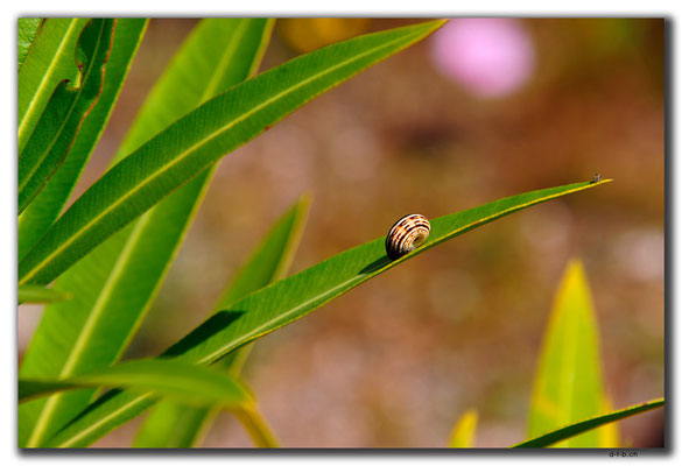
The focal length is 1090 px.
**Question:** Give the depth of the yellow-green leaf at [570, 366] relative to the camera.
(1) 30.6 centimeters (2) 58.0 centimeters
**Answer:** (1) 30.6 centimeters

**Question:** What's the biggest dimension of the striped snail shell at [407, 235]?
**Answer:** 1.1 centimeters

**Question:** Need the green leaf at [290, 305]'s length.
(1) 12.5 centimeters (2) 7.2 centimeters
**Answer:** (1) 12.5 centimeters

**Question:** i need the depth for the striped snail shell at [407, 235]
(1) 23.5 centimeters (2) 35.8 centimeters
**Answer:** (1) 23.5 centimeters

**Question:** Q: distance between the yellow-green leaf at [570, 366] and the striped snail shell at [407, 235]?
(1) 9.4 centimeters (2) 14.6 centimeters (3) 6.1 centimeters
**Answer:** (1) 9.4 centimeters

